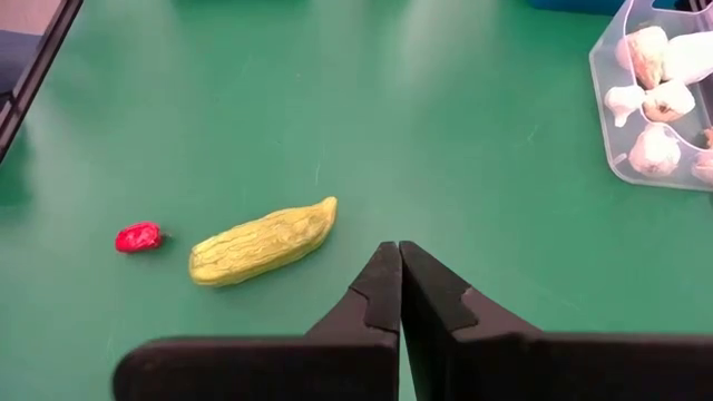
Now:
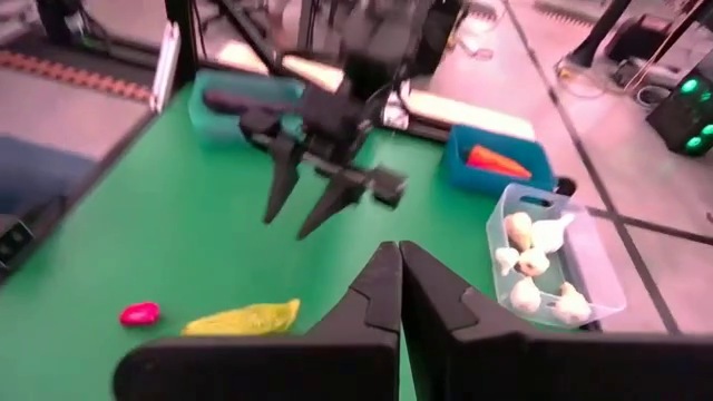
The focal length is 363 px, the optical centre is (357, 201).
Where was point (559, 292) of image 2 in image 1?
[705, 142]
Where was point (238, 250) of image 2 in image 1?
[248, 136]
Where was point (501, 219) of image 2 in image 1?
[621, 41]
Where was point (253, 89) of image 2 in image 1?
out of view
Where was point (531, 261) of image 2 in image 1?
[665, 100]
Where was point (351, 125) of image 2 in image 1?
out of view
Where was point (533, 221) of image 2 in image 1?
[669, 37]
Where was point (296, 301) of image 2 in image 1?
[333, 199]
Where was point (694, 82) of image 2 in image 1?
out of view
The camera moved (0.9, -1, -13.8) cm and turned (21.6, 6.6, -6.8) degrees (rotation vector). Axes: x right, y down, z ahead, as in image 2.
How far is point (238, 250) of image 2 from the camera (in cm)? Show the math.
In image 1: (248, 136)
Lens distortion: small
With the camera's turn undone = (248, 136) rotated by (-21.6, -6.6, 6.8) degrees = (201, 259)
Parallax in x = 201 - 238 = -37 px
Pixels from centre = 201 - 357 = -156 px
Depth = (focal length * move right - pixels from centre * move ahead) / parallax = (363 * 0.9 - (-156) * (-13.8)) / (-37) = (326.7 - 2152.8) / (-37) = -1826.1 / (-37) = 49.4 cm
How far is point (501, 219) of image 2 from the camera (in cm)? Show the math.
In image 1: (621, 41)
Lens distortion: small
With the camera's turn undone = (621, 41) rotated by (-21.6, -6.6, 6.8) degrees = (554, 217)
Parallax in x = 554 - 501 = 53 px
Pixels from centre = 554 - 357 = 197 px
Depth = (focal length * move right - pixels from centre * move ahead) / parallax = (363 * 0.9 - 197 * (-13.8)) / 53 = (326.7 - (-2718.6)) / 53 = 3045.3 / 53 = 57.5 cm
